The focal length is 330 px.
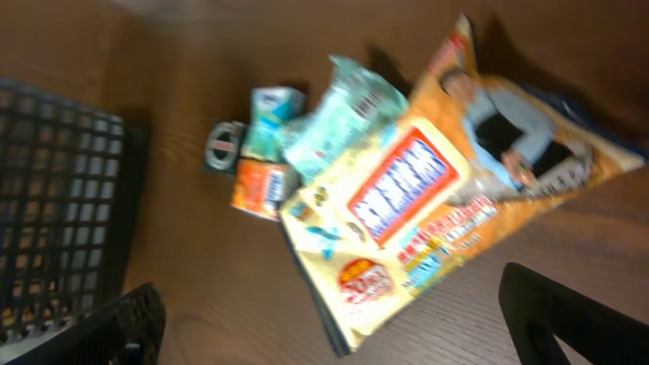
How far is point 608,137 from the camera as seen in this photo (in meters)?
0.17

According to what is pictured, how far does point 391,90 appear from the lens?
253mm

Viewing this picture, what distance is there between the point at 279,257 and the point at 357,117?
0.17m

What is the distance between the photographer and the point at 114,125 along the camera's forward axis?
51.8 cm

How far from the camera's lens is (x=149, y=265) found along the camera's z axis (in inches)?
19.99

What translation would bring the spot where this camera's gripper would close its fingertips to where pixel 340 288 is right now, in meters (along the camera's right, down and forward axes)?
(0.014, 0.043, 0.143)

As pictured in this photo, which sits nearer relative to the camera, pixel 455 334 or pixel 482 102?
pixel 482 102

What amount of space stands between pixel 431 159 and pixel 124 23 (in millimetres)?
818

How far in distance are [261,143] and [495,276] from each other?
229 mm

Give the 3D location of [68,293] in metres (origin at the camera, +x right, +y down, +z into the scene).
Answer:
(-0.384, 0.170, 0.494)

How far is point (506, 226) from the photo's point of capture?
0.18m

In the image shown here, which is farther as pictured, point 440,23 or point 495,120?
point 440,23

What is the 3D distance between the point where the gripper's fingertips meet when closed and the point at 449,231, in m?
0.13

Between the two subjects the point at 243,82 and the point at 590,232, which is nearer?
the point at 590,232

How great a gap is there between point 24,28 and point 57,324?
65.0cm

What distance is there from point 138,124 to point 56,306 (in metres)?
0.32

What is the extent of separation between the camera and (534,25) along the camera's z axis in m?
0.21

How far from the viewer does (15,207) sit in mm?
428

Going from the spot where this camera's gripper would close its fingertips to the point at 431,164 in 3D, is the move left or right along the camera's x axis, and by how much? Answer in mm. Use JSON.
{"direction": "right", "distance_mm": 65}

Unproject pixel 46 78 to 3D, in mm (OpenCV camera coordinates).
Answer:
(-640, -239, 757)

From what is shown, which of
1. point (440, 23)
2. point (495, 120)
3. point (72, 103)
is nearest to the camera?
point (495, 120)

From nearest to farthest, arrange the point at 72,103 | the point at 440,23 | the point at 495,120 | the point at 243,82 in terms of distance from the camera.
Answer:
the point at 495,120 < the point at 440,23 < the point at 243,82 < the point at 72,103

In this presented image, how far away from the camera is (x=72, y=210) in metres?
0.48

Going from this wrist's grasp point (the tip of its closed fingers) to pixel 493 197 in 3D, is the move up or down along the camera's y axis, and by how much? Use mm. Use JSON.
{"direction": "up", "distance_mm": 26}

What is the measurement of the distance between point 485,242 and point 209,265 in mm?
328

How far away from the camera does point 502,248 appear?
21.1cm

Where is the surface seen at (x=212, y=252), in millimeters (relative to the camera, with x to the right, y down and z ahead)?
(-135, 89, 407)
